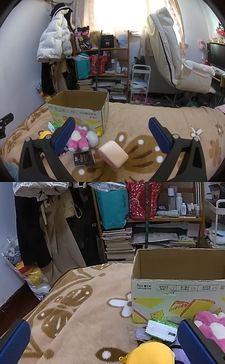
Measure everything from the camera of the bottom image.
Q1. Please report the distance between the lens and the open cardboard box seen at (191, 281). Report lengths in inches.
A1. 11.0 in.

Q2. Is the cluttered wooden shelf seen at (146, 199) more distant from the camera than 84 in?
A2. No.

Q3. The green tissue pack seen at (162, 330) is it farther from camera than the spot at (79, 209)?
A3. No.

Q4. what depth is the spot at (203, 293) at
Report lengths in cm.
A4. 28.7 cm.

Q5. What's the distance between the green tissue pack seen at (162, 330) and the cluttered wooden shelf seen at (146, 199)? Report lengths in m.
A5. 0.827 m.

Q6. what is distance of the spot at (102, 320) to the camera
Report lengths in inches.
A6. 15.0 in.

